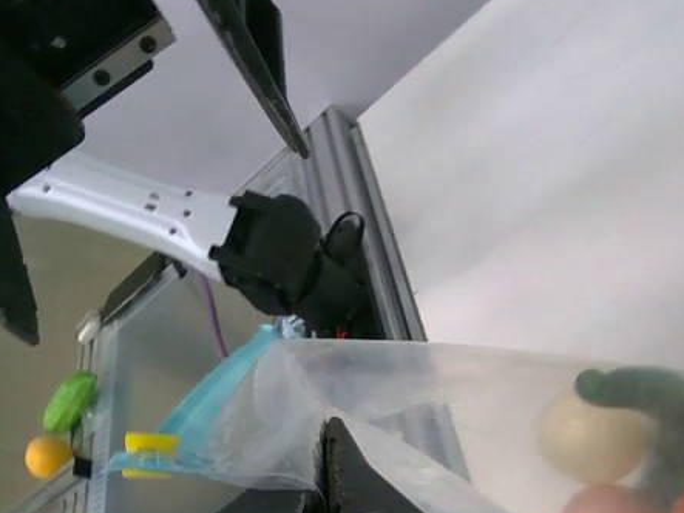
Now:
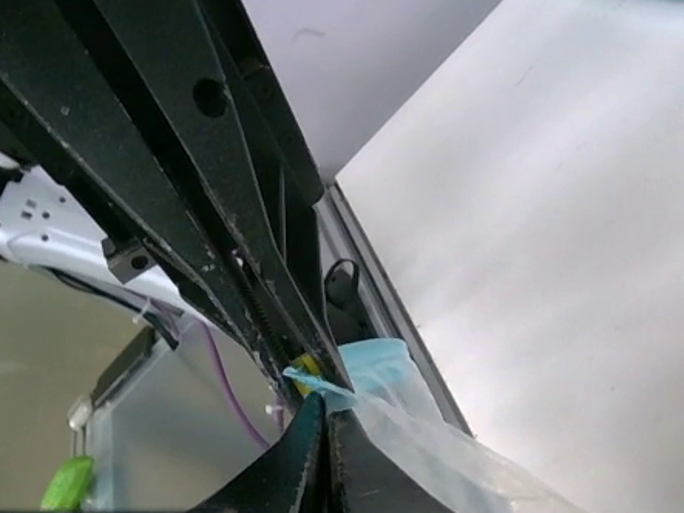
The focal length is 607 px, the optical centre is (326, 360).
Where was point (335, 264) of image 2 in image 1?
[342, 216]
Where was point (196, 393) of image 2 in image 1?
[198, 324]
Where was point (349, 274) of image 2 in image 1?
[355, 227]
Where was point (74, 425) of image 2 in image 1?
[83, 339]
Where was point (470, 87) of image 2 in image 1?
[508, 34]
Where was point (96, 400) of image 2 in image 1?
[105, 317]
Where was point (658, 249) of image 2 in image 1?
[665, 251]
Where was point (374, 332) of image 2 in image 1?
[372, 295]
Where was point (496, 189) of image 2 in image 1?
[515, 156]
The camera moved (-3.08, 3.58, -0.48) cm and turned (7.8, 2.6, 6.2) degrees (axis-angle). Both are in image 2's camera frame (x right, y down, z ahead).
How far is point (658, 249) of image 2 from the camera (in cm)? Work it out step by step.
Same point in image 1: (665, 251)
Lens distortion: small
With the camera's turn undone = (665, 251) rotated by (-7.8, -2.6, -6.2) degrees = (615, 303)
Shift in y = 303 − 249 = 54 px
Pixels from centre = 303 − 360 = -57 px
Depth = (focal length × move down − pixels from centre × move ahead) / shift = (607 × 3.58 − (-57) × (-0.48)) / 54 = (2173.06 − 27.36) / 54 = 2145.7 / 54 = 39.7 cm
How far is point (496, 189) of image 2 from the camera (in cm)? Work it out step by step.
Same point in image 1: (515, 156)
Lens distortion: small
With the camera's turn undone = (515, 156) rotated by (-7.8, -2.6, -6.2) degrees = (461, 230)
Shift in y = 230 − 189 = 41 px
Pixels from centre = 230 − 360 = -130 px
Depth = (focal length × move down − pixels from centre × move ahead) / shift = (607 × 3.58 − (-130) × (-0.48)) / 41 = (2173.06 − 62.4) / 41 = 2110.66 / 41 = 51.5 cm
